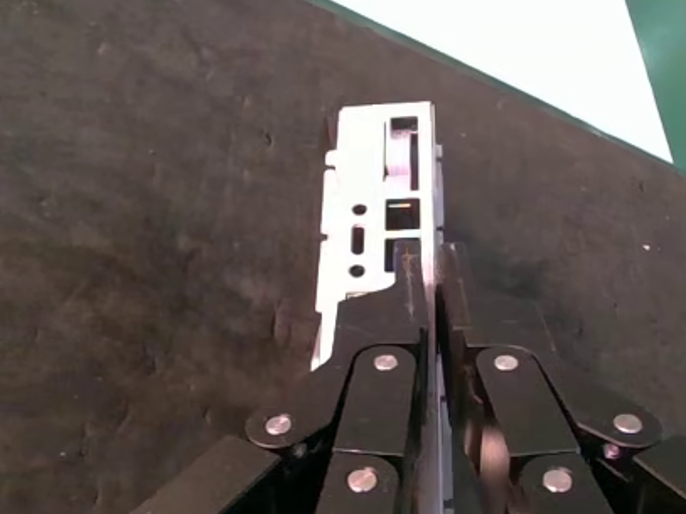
1. In this picture, how far from the camera is pixel (637, 272)?
27.5 cm.
2. Give the 3D distance separating pixel (651, 248) and pixel (209, 34).
18.8 cm.
3. Please compute the straight-line distance between pixel (302, 32) and pixel (584, 41).
40.0 cm.
4. Does pixel (310, 9) lie beyond 55 cm of the camera?
No.
5. Please report the distance between the lens and pixel (614, 74).
56.9 cm.
6. What's the length of the vector from pixel (614, 74) to pixel (310, 9)?
40.2 cm.
7. Depth ordering question: pixel (584, 41) in front of pixel (651, 248) relative to the camera?
No.
